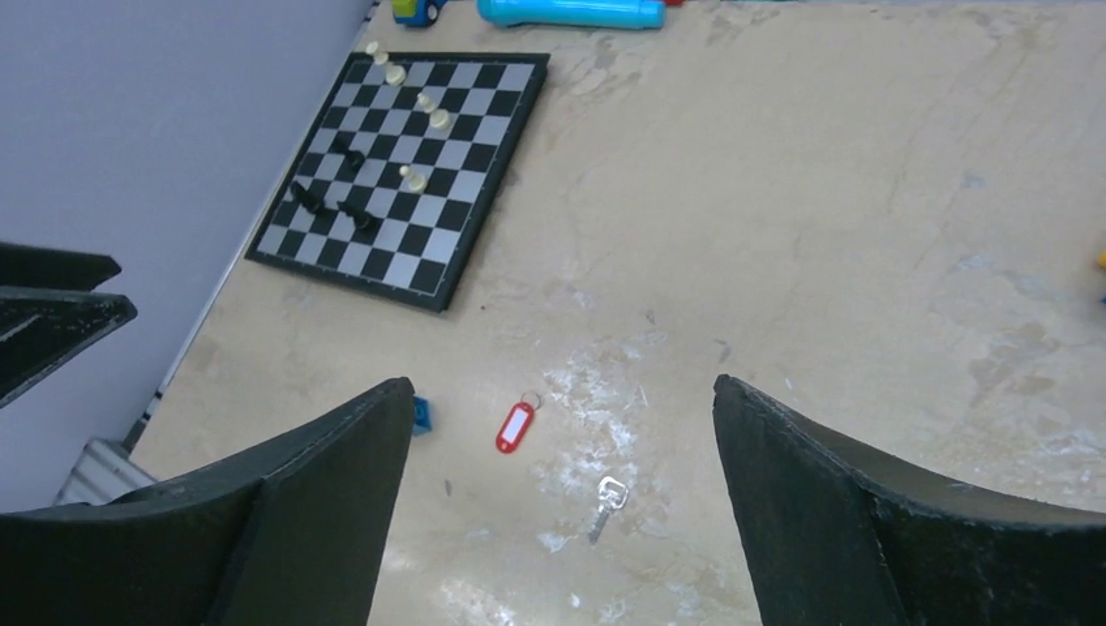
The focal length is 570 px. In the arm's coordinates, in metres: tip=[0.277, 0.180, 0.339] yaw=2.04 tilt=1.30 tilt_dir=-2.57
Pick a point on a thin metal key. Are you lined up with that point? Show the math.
Thin metal key: at (612, 489)
Spot straight below the gripper: (721, 540)
Error right in the image ≈ -0.082 m
Error up in the image ≈ 0.042 m
Image right, in the arm's axes = (cos(yaw), sin(yaw)) = (cos(2.04), sin(2.04)) = (-0.452, 0.892)
Image up, in the arm's axes = (-sin(yaw), cos(yaw)) = (-0.892, -0.452)
Move = error right × image right + error up × image up = -0.082 × (-0.452, 0.892) + 0.042 × (-0.892, -0.452) = (0.000, -0.092) m
Target = tip + move = (0.277, 0.180) + (0.000, -0.092) = (0.277, 0.088) m
Distance to move = √(0.000² + (-0.092)²) = 0.092 m
Lined up (within 0.02 m)? 0.092 ≥ 0.02, so no
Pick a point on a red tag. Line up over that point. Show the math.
Red tag: at (517, 423)
Spot straight below the gripper: (721, 540)
Error right in the image ≈ -0.165 m
Error up in the image ≈ 0.105 m
Image right, in the arm's axes = (cos(yaw), sin(yaw)) = (cos(2.04), sin(2.04)) = (-0.452, 0.892)
Image up, in the arm's axes = (-sin(yaw), cos(yaw)) = (-0.892, -0.452)
Move = error right × image right + error up × image up = -0.165 × (-0.452, 0.892) + 0.105 × (-0.892, -0.452) = (-0.019, -0.195) m
Target = tip + move = (0.277, 0.180) + (-0.019, -0.195) = (0.258, -0.015) m
Distance to move = √((-0.019)² + (-0.195)²) = 0.196 m
Lined up to begin with (within 0.02 m)? 0.196 ≥ 0.02, so no
